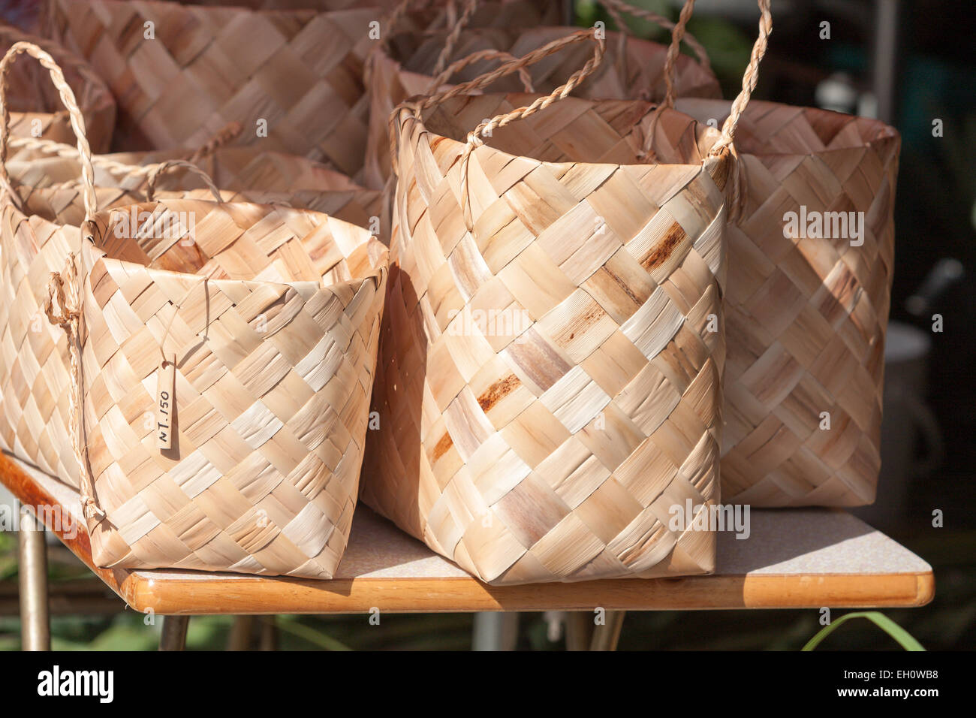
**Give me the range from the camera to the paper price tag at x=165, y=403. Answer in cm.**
120.7 cm

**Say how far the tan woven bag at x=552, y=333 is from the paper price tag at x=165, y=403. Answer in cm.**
27.9 cm

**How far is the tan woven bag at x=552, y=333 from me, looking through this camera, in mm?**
1214 mm

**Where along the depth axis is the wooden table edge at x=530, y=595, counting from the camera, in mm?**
1273 mm

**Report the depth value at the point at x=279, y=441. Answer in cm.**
122.4 cm

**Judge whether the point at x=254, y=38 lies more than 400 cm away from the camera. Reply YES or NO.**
NO

